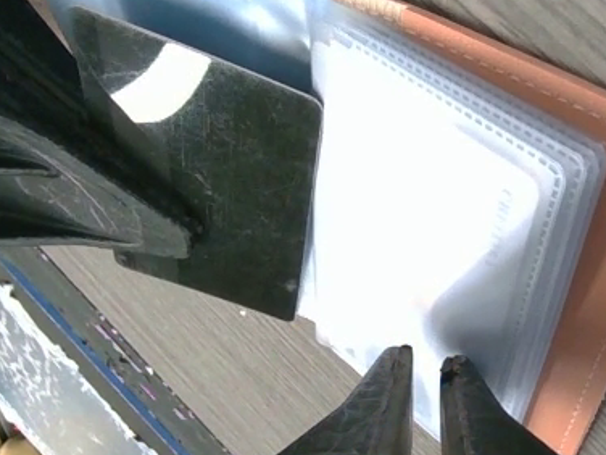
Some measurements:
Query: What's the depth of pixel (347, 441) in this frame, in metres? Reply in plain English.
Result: The camera sees pixel (347, 441) at a depth of 0.092 m.
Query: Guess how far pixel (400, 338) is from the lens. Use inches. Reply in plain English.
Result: Seen from the camera, pixel (400, 338) lies at a depth of 6.1 in.
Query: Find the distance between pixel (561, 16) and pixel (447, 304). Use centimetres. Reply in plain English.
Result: The 3D distance between pixel (561, 16) and pixel (447, 304) comes to 5.8 cm.
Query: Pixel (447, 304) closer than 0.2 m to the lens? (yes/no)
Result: yes
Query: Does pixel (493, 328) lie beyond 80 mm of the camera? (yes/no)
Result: yes
